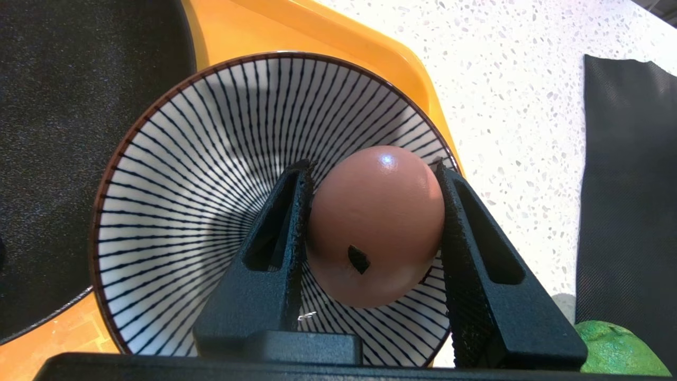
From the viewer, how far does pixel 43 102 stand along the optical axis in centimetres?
13.2

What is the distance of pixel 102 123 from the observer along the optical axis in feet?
0.45

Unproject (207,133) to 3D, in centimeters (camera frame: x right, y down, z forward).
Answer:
(-4.6, -2.0, 11.8)

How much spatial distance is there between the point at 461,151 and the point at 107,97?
17.7 cm

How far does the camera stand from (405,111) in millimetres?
122

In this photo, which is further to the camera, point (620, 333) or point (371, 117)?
point (620, 333)

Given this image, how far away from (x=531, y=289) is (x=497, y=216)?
137 mm

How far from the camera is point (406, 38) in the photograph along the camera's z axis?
0.20 meters

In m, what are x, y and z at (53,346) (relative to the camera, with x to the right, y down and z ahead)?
(-0.106, 0.058, 0.125)

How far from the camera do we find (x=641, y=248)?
23.2 cm

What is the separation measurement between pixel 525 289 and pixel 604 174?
8.35 inches

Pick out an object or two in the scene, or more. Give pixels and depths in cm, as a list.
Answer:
- blue-and-white striped bowl [201,186]: 12.4 cm
- lime [616,349]: 16.2 cm
- pinkish-brown egg [375,227]: 9.5 cm
- cloth [629,186]: 23.6 cm

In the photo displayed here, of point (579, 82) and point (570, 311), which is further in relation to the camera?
point (579, 82)

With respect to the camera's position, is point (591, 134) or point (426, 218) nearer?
point (426, 218)

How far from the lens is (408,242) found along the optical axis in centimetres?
9.6

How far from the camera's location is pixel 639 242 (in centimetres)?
23.2

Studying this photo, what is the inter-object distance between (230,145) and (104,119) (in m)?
0.06

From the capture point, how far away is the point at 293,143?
140 mm
